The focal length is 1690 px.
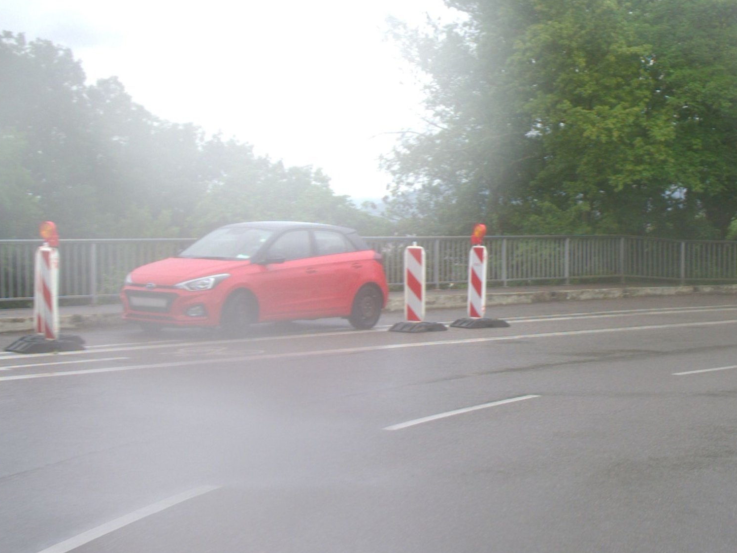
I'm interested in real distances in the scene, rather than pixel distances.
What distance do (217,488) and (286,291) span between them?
39.5 ft

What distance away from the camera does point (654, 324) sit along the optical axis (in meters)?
25.5

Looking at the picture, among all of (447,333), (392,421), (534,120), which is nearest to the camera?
(392,421)

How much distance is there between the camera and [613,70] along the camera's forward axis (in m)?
35.2

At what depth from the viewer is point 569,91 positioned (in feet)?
117

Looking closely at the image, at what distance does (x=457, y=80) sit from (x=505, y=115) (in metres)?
8.26

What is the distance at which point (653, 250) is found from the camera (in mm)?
38297

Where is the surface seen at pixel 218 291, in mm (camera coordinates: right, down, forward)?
(-1885, 180, 21242)

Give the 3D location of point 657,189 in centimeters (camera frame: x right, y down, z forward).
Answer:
(627, -187, 3648)

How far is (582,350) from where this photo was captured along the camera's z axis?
67.9 feet

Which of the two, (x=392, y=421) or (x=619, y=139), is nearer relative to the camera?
(x=392, y=421)

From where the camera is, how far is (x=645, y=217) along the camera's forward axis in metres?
36.1

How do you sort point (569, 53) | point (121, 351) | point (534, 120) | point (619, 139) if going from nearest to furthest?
point (121, 351)
point (619, 139)
point (569, 53)
point (534, 120)

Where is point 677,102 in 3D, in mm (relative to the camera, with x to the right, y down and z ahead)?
(6900, -3858, 37523)

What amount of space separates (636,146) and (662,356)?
50.9 feet

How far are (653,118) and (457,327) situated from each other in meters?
12.3

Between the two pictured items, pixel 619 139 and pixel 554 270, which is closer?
pixel 619 139

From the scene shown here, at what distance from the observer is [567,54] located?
129 ft

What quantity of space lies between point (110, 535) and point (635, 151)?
2795 cm

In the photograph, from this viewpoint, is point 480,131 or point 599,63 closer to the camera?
point 599,63

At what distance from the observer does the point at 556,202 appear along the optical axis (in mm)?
39825

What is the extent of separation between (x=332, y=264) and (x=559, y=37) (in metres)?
13.1

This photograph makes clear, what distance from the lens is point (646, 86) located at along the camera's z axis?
4000cm
